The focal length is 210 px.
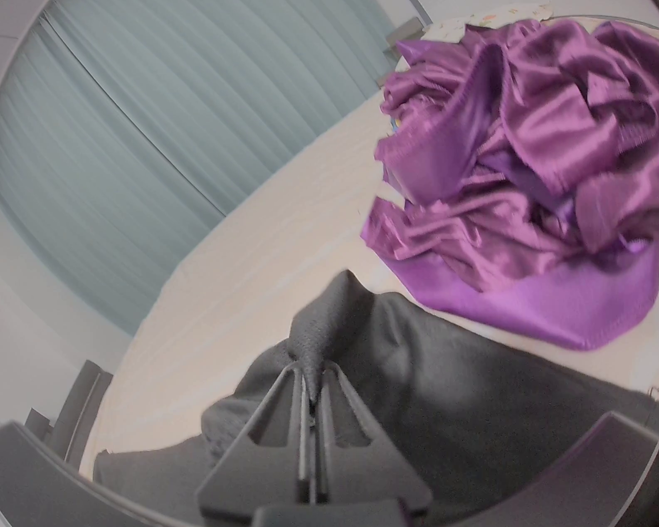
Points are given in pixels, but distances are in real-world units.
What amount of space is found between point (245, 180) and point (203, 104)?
1.764ft

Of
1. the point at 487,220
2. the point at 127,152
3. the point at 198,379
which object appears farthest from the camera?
the point at 127,152

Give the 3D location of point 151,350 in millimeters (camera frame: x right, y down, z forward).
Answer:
(-398, 205, 375)

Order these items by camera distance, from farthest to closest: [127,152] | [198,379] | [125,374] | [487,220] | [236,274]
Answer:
[127,152]
[125,374]
[236,274]
[198,379]
[487,220]

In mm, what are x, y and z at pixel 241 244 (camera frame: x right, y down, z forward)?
(-194, -42, 450)

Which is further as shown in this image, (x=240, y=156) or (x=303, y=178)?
(x=240, y=156)

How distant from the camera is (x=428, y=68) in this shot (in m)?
0.153

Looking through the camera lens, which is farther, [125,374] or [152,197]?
[152,197]

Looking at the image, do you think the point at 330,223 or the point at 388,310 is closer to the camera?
the point at 388,310

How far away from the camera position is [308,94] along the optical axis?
42.22 inches

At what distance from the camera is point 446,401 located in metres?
0.076

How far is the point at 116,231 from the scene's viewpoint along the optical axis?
1.100 meters

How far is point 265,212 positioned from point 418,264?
0.454m

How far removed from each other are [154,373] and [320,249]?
0.368 metres

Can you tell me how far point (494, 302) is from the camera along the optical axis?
0.087 m

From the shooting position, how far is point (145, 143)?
919 millimetres

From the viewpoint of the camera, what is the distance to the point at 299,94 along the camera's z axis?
105.8 centimetres

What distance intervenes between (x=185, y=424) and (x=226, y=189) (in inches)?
51.89

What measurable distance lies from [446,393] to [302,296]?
0.469 ft

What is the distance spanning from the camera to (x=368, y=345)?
114mm

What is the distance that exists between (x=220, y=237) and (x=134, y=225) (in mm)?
1085

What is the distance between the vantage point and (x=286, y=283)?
227 mm

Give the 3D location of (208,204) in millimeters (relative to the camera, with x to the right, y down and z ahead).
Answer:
(-778, -377, 1224)
